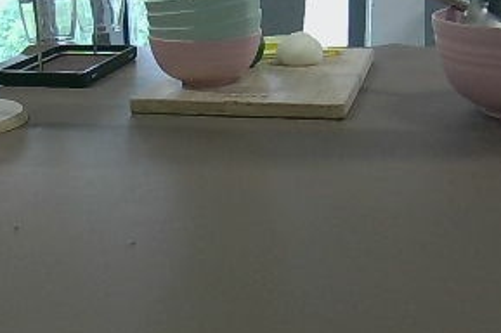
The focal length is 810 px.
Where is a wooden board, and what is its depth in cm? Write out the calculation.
Pixel: (318, 91)
Endpoints: (145, 112), (363, 81)
Size in the image = √((363 - 145)² + (112 - 81)²) = 220 px
True size ≈ 25.5 cm
Distance = focal length × true size / size in the image = 810 × 25.5 / 220 = 93.9 cm
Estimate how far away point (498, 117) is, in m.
0.787
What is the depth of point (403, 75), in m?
1.011
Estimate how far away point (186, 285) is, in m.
0.483
